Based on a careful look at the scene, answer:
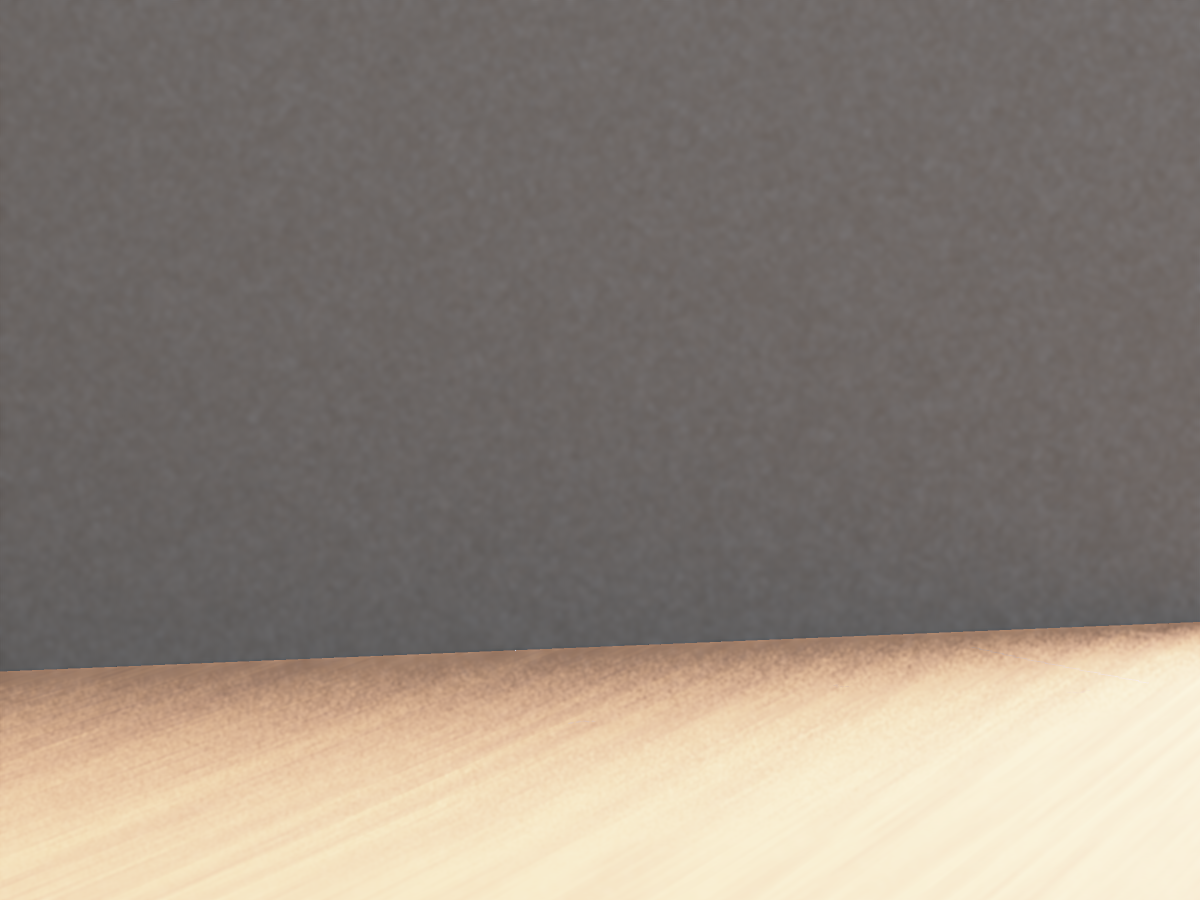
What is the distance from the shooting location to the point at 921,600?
15.77 inches

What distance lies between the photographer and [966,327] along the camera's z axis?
394 millimetres

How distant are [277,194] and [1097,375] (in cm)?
15.0

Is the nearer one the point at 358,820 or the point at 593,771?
the point at 358,820

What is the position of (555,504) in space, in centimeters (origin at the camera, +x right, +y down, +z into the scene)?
(-0.8, 0.9, 38.3)

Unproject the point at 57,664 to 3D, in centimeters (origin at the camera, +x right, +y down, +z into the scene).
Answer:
(-9.0, 3.6, 36.9)

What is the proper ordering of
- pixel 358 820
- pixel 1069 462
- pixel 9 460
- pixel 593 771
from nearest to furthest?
pixel 358 820, pixel 593 771, pixel 9 460, pixel 1069 462

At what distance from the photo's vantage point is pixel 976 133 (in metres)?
0.389

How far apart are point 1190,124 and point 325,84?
0.154m

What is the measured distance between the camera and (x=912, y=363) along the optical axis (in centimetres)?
39.3

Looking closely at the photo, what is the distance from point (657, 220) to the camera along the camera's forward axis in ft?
1.243

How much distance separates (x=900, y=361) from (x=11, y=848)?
0.181m

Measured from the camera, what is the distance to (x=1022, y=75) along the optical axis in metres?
0.389

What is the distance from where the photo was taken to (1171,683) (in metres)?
0.369

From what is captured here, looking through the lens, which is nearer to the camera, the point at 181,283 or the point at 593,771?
the point at 593,771

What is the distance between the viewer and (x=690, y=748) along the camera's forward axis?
0.329m

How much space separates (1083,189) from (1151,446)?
4.9cm

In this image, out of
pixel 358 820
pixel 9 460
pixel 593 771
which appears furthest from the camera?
pixel 9 460

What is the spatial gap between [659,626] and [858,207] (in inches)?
3.19

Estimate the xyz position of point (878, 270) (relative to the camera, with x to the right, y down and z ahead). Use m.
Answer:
(0.049, -0.031, 0.389)

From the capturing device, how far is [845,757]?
326 millimetres

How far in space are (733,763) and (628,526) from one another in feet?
0.241
